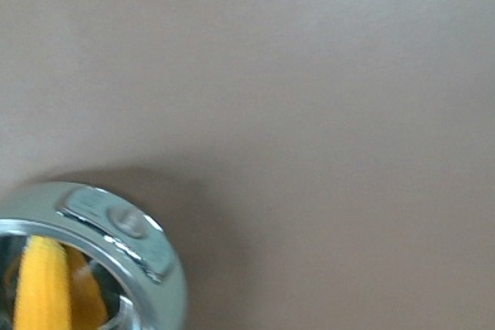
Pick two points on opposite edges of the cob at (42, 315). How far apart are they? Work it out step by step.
Actual size ~ 5.2 cm
Endpoints: (14, 315), (71, 316)
Size in the image = sqrt((71 - 14)**2 + (316 - 315)**2) = 57 px
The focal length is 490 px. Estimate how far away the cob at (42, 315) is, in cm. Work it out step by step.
Depth = focal length * actual size / size in the image = 490 * 5.2 / 57 = 44.7 cm
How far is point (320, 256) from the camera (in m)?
0.546
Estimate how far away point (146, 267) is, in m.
0.430
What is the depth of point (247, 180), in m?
0.527
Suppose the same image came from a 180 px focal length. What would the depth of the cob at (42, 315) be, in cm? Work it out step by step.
Depth = focal length * actual size / size in the image = 180 * 5.2 / 57 = 16.4 cm
